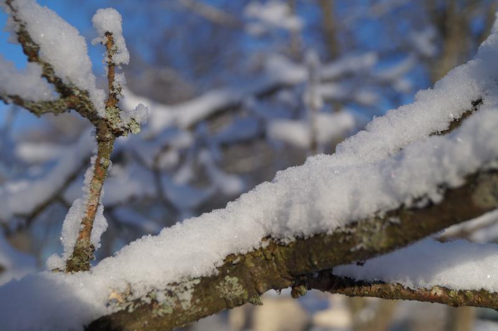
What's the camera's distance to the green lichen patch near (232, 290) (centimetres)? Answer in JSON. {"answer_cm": 23.1}
